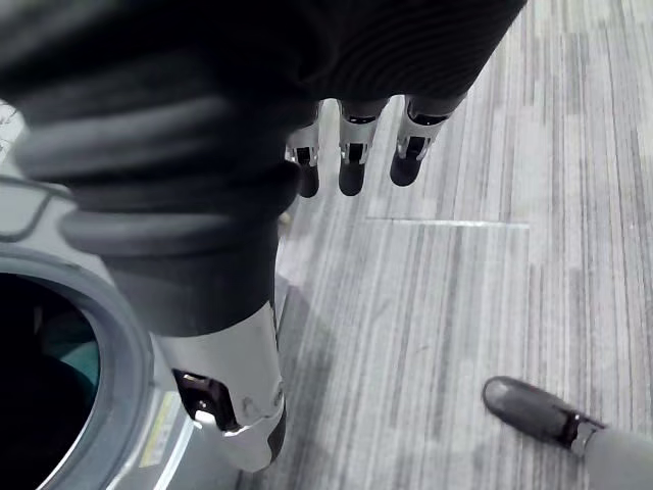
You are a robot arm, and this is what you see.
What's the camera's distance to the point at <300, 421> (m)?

About 0.557 m.

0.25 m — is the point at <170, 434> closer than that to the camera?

No.

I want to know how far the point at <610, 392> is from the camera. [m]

About 0.433 m.

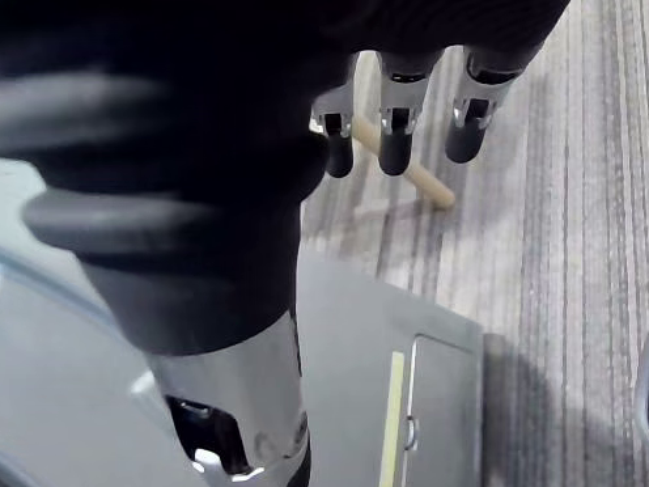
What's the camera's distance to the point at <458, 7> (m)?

About 0.067 m.

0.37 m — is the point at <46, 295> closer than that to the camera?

Yes.

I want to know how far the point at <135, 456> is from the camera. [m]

About 0.194 m.

